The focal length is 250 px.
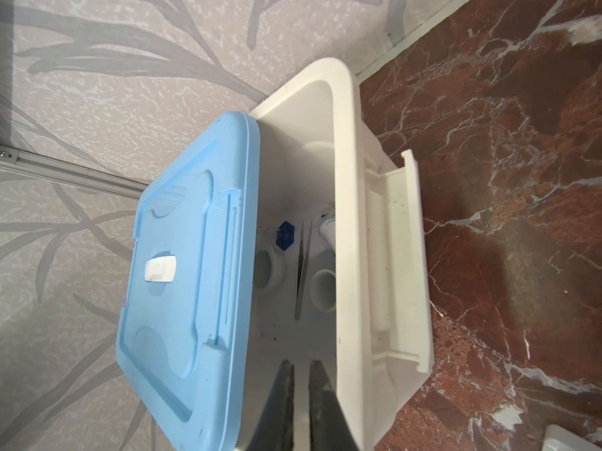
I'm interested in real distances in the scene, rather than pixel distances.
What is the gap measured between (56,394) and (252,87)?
0.615 metres

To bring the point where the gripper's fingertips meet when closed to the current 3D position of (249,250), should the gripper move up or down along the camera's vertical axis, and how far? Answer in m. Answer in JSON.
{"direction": "up", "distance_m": 0.035}

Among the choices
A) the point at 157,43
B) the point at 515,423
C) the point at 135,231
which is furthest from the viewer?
the point at 135,231

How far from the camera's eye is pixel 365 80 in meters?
0.358

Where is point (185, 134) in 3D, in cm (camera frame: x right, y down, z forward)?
(-22.4, -16.4, 48.9)

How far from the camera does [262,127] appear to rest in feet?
0.717

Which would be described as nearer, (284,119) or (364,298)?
(364,298)

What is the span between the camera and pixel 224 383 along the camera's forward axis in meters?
0.153

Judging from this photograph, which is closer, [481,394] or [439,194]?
[481,394]

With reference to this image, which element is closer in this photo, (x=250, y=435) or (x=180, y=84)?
(x=250, y=435)

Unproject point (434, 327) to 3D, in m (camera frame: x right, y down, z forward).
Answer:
(0.128, 0.092, 0.246)

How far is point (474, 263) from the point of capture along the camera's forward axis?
0.763 ft

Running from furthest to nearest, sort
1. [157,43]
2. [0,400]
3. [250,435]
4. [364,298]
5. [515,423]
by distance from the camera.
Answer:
[0,400] → [157,43] → [515,423] → [250,435] → [364,298]

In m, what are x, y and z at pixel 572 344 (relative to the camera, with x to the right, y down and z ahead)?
(0.194, 0.080, 0.184)

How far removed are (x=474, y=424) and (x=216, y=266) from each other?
0.801ft

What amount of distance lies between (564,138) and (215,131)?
0.283m

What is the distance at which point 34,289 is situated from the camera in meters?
0.465

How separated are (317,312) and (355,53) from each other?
343mm

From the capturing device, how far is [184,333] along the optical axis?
0.674 feet

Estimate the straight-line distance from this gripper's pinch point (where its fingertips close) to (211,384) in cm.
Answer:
8.8

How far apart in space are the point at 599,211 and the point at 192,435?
1.029ft

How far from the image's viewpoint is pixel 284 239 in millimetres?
403

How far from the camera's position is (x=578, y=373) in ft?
0.590

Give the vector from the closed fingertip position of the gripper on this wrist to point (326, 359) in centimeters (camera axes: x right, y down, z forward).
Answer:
(3.3, 10.4, 21.9)

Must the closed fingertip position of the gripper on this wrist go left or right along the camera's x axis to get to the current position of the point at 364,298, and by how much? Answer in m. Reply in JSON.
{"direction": "right", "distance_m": 0.031}

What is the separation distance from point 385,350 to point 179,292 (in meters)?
0.182

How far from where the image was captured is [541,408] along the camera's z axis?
7.42 inches
